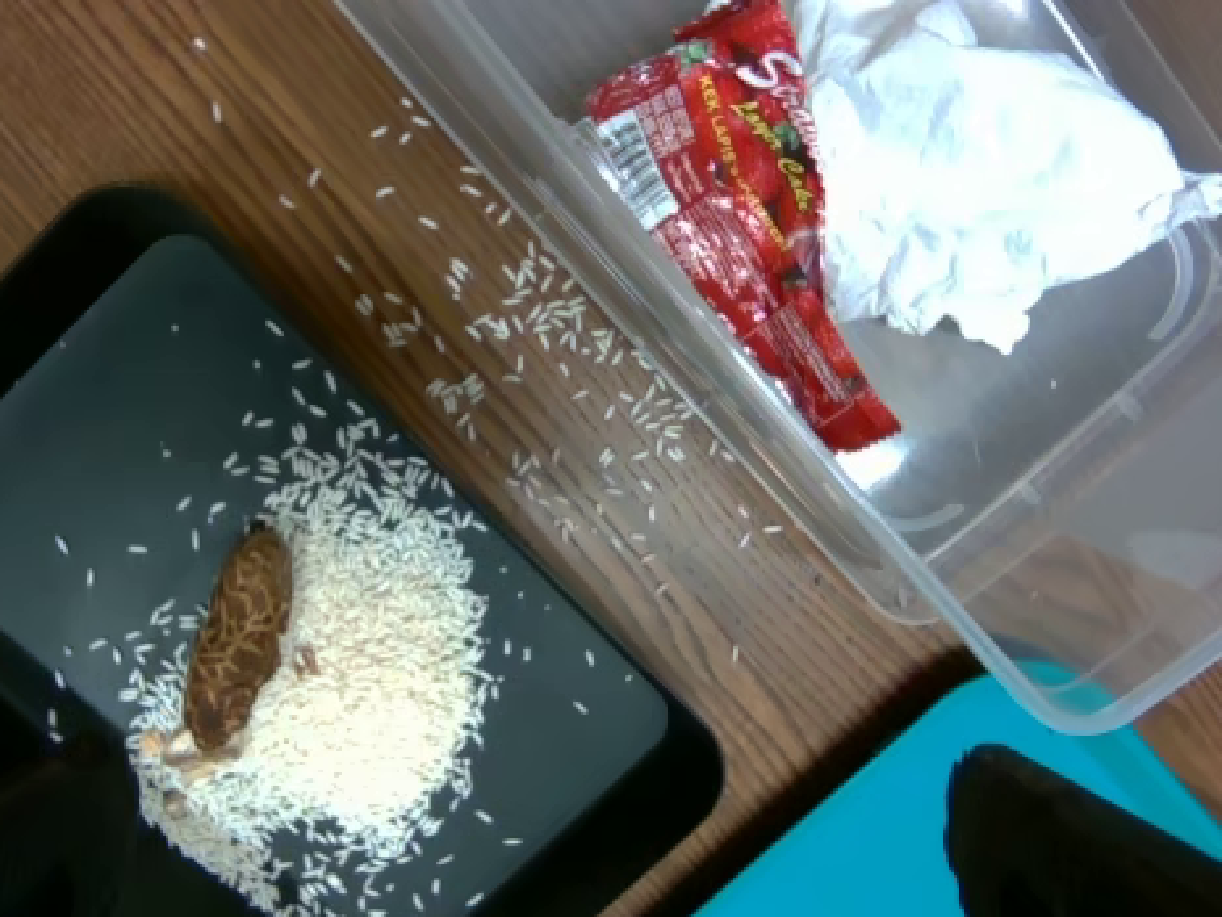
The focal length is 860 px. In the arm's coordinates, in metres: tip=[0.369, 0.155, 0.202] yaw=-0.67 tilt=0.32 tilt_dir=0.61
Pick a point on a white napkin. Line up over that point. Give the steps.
White napkin: pixel (1007, 182)
Where the gripper would land: (491, 485)
Error right in the image ≈ 0.141 m
Error up in the image ≈ 0.094 m
Image right, in the arm's axes = (cos(yaw), sin(yaw)) = (cos(-0.67), sin(-0.67)) = (0.784, -0.621)
Image up, in the arm's axes = (-sin(yaw), cos(yaw)) = (0.621, 0.784)
Move = error right · image right + error up · image up = 0.141 · (0.784, -0.621) + 0.094 · (0.621, 0.784) = (0.169, -0.014) m
Target = tip + move = (0.369, 0.155) + (0.169, -0.014) = (0.538, 0.141) m
Length of the move = √(0.169² + (-0.014)²) = 0.170 m
Lined up before the move (within 0.02 m)? 0.170 ≥ 0.02, so no
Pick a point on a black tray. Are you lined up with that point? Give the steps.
Black tray: pixel (151, 350)
Where the gripper would land: (491, 485)
Error right in the image ≈ -0.112 m
Error up in the image ≈ 0.046 m
Image right, in the arm's axes = (cos(yaw), sin(yaw)) = (cos(-0.67), sin(-0.67)) = (0.784, -0.621)
Image up, in the arm's axes = (-sin(yaw), cos(yaw)) = (0.621, 0.784)
Move = error right · image right + error up · image up = -0.112 · (0.784, -0.621) + 0.046 · (0.621, 0.784) = (-0.059, 0.106) m
Target = tip + move = (0.369, 0.155) + (-0.059, 0.106) = (0.310, 0.261) m
Length of the move = √((-0.059)² + 0.106²) = 0.121 m
Lined up (within 0.02 m)? 0.121 ≥ 0.02, so no
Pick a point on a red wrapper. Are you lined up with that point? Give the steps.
Red wrapper: pixel (705, 119)
Where the gripper would land: (491, 485)
Error right in the image ≈ 0.061 m
Error up in the image ≈ 0.113 m
Image right, in the arm's axes = (cos(yaw), sin(yaw)) = (cos(-0.67), sin(-0.67)) = (0.784, -0.621)
Image up, in the arm's axes = (-sin(yaw), cos(yaw)) = (0.621, 0.784)
Move = error right · image right + error up · image up = 0.061 · (0.784, -0.621) + 0.113 · (0.621, 0.784) = (0.118, 0.051) m
Target = tip + move = (0.369, 0.155) + (0.118, 0.051) = (0.487, 0.206) m
Length of the move = √(0.118² + 0.051²) = 0.129 m
Lined up (within 0.02 m)? 0.129 ≥ 0.02, so no
